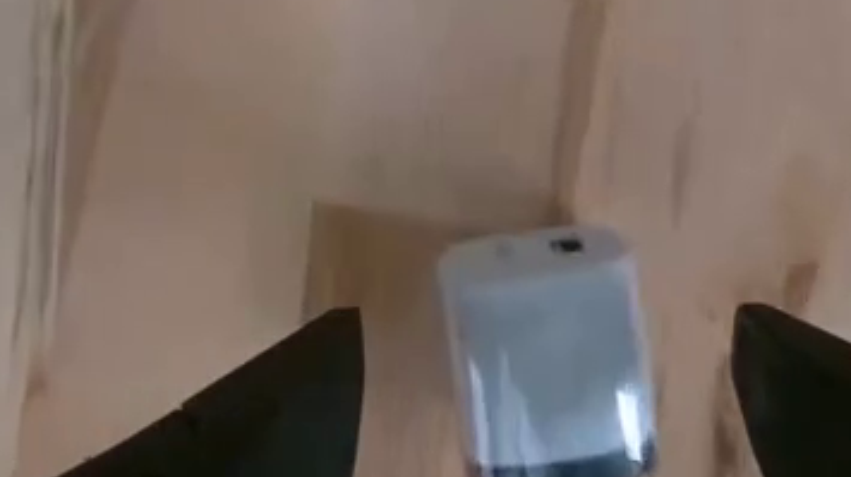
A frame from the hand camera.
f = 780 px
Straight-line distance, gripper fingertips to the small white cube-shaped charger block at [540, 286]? 0.8cm in a straight line.
